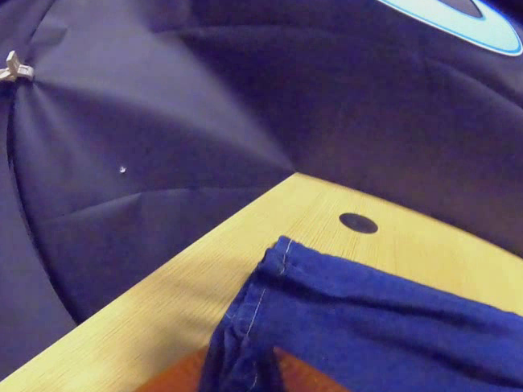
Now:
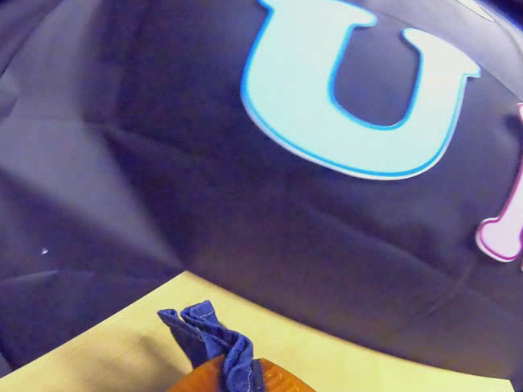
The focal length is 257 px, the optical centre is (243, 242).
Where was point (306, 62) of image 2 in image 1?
out of view
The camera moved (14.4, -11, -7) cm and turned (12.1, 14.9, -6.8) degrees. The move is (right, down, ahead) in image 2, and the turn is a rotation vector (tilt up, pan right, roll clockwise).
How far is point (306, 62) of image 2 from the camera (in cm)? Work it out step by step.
Same point in image 1: out of view, so can't triangulate
Estimated depth ≈ 21.6 cm
